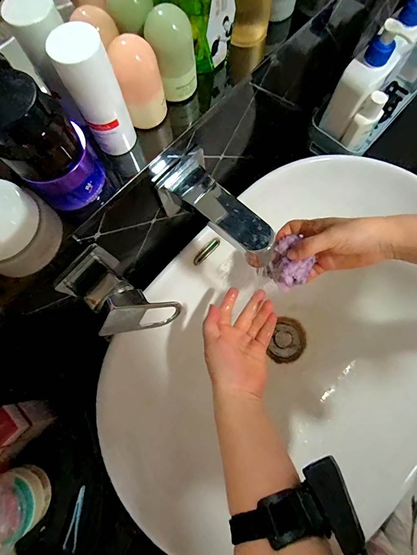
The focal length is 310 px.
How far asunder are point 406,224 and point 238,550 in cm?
37.0

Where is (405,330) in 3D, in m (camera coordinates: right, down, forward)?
(0.314, 0.084, 0.488)

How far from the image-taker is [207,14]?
237mm

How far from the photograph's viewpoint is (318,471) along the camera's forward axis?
0.30 meters

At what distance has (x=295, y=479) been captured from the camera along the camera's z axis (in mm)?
312

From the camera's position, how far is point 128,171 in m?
0.29

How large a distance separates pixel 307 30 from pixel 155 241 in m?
0.36

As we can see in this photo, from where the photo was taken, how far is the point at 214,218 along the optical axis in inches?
11.90

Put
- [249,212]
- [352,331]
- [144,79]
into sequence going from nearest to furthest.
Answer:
[144,79], [249,212], [352,331]

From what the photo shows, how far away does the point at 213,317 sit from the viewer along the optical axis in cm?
39.5

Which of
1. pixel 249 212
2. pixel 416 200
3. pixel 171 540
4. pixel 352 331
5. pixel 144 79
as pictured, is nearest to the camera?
pixel 144 79

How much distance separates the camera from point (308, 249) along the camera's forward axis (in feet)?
1.24

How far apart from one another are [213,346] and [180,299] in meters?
0.12

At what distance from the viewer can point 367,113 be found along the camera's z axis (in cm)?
44.5

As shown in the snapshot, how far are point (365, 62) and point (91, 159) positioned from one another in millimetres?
404

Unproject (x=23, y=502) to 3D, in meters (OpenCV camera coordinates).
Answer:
(-0.229, 0.278, 0.379)

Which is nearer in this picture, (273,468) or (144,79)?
(144,79)

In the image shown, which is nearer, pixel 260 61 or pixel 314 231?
pixel 260 61

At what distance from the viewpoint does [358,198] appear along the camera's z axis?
487 millimetres

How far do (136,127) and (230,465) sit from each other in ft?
1.11

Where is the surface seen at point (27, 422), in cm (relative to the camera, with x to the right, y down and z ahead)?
(-22.3, 18.0, 37.9)

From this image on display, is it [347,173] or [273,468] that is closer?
[273,468]

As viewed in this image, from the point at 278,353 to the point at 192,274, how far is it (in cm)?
21.0
